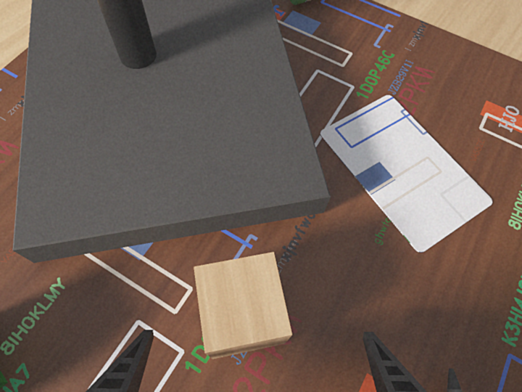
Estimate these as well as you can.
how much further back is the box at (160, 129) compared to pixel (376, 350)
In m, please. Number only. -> 0.046
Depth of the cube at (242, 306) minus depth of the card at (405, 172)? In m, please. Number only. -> -0.065
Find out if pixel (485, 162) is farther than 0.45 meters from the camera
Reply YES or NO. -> NO
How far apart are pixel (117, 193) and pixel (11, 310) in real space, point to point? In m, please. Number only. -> 0.071
